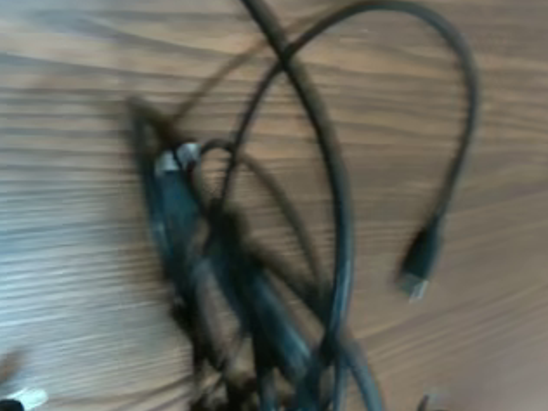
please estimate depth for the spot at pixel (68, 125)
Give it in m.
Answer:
0.190 m
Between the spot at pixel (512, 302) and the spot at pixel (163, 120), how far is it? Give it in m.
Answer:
0.330 m
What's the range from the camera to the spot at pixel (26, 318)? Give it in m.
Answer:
0.211 m
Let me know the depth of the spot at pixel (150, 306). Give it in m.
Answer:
0.243 m
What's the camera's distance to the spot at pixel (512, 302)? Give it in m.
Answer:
0.433 m
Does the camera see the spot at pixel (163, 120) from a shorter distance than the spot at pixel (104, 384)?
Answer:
yes
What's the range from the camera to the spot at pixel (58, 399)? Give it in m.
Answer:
0.236 m
